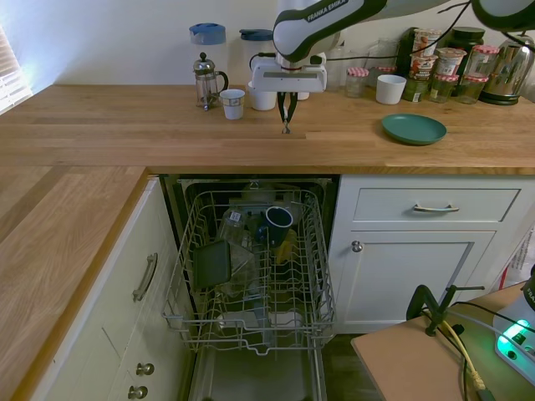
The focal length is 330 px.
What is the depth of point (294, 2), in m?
0.724
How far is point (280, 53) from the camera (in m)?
0.698
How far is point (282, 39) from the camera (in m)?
0.671
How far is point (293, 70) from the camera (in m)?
0.839
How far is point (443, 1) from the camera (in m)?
0.542
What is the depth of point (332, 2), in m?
0.584
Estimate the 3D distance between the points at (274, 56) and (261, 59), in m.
0.035
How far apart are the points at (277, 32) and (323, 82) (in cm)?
23.8
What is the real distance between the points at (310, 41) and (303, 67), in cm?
19.9
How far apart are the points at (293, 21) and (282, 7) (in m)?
0.131
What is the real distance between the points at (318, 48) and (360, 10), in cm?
14.5
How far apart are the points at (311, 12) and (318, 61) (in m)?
0.212
